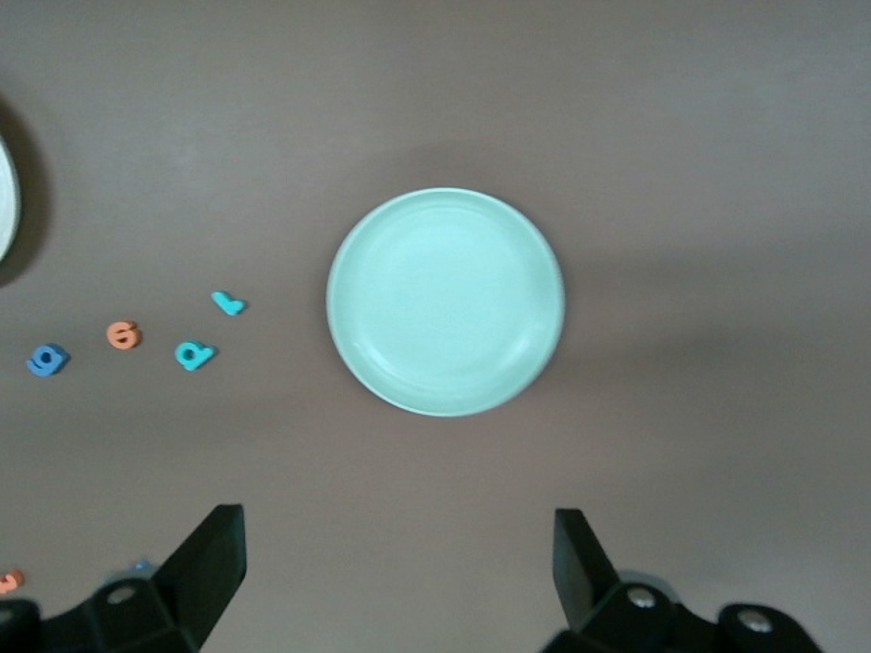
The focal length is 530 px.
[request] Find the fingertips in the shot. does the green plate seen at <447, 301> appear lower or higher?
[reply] Higher
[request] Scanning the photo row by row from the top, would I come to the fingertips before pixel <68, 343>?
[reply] No
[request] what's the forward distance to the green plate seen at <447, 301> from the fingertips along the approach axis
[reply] 12 inches
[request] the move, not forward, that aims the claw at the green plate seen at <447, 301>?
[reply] Right by 1 inch, up by 2 inches
